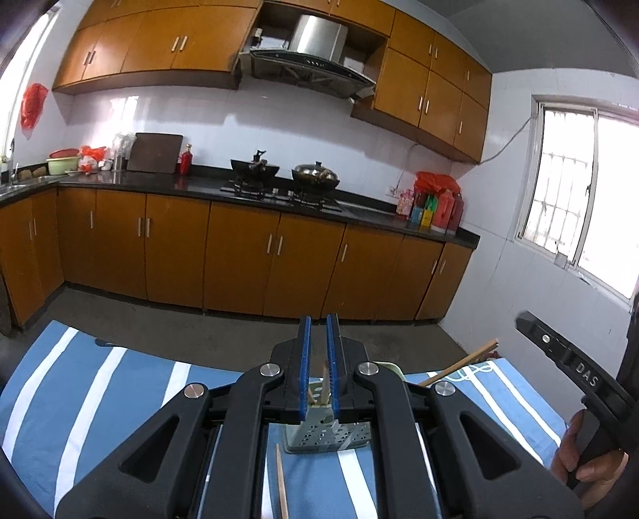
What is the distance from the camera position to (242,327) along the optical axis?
4.682 ft

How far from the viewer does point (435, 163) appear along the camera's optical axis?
78.74 inches

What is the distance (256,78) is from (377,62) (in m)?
0.879

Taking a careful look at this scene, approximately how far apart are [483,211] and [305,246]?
1491 millimetres

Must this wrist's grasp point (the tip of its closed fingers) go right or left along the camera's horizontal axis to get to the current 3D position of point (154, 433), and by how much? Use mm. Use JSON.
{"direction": "left", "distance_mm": 42}

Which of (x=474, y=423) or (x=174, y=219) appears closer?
(x=474, y=423)

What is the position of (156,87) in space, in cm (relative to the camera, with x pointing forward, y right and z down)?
(120.3, -121.7, -129.4)

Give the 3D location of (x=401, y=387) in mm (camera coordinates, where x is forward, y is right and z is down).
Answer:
(65, 25, 39)

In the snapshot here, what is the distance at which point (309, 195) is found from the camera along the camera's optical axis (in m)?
1.538

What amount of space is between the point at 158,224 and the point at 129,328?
61.7cm

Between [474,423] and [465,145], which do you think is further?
[465,145]

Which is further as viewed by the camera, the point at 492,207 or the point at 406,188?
the point at 406,188

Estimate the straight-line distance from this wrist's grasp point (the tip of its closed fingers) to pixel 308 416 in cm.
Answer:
15.6

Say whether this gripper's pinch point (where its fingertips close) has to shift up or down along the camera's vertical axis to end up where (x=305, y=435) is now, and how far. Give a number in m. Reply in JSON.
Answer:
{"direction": "down", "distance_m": 0.183}

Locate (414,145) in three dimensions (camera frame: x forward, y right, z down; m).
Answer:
(1.889, 0.838, -0.997)

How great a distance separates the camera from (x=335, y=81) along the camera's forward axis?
130.0cm

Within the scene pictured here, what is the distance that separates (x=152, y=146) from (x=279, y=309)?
4.859 ft

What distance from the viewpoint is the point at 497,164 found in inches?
59.99

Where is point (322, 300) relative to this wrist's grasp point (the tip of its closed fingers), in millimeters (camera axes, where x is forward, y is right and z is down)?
(1439, 21, 230)

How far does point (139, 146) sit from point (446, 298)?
106.69 inches

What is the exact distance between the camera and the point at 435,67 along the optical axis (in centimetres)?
128.7

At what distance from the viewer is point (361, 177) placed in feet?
6.200

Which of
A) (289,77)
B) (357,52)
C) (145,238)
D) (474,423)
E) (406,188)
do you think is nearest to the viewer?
(474,423)

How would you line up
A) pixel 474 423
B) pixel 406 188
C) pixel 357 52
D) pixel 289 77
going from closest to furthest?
pixel 474 423 → pixel 289 77 → pixel 357 52 → pixel 406 188

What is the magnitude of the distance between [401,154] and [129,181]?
203.7cm

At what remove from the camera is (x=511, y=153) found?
1.378m

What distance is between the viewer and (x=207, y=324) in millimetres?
1345
